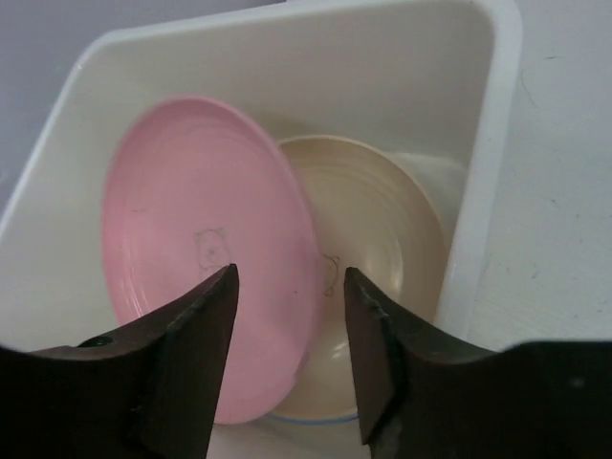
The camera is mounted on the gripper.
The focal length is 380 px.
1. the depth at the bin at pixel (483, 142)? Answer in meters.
0.147 meters
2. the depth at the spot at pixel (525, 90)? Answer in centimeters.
30.6 centimeters
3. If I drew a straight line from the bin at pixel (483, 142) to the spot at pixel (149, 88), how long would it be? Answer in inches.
11.1 inches
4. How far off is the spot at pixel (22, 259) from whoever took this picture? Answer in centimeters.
31.8 centimeters
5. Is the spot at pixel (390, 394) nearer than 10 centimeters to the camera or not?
yes
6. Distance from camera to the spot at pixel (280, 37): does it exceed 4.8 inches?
yes
